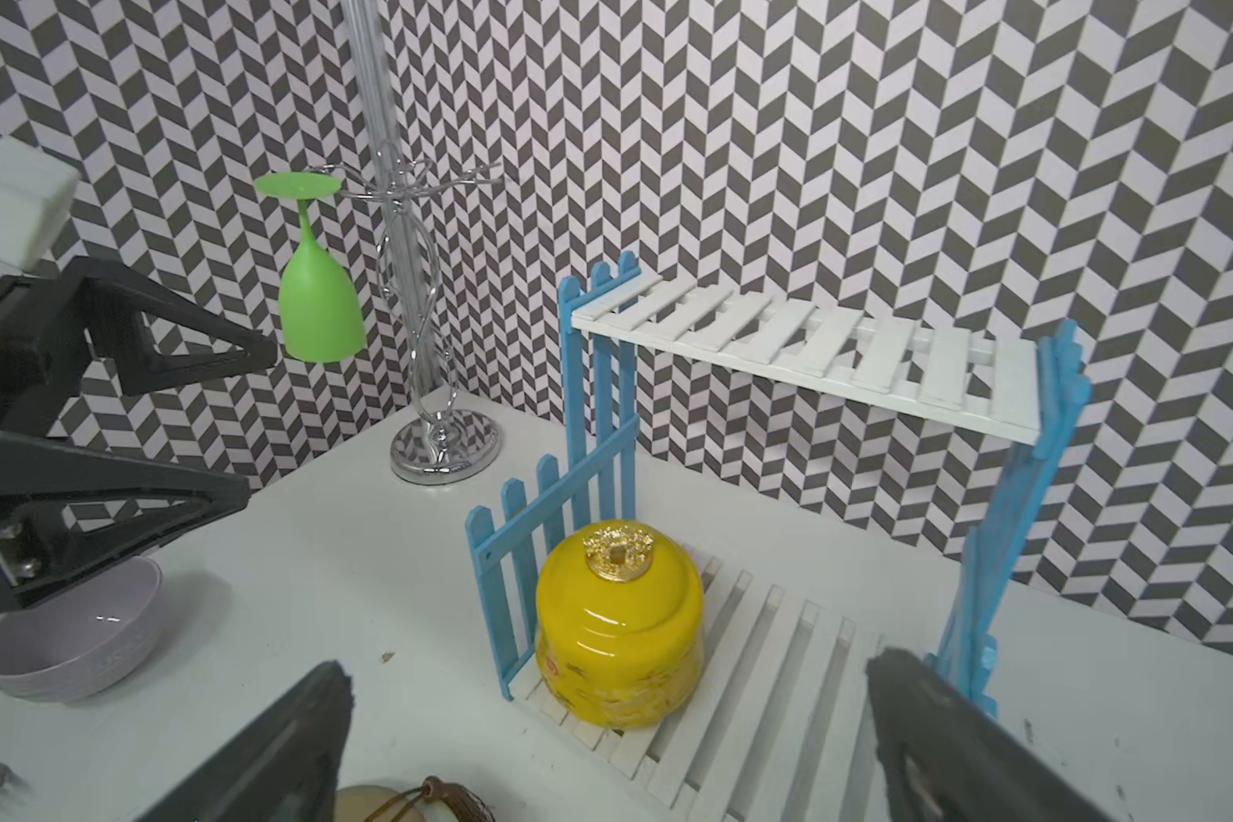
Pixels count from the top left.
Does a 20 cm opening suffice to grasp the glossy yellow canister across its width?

yes

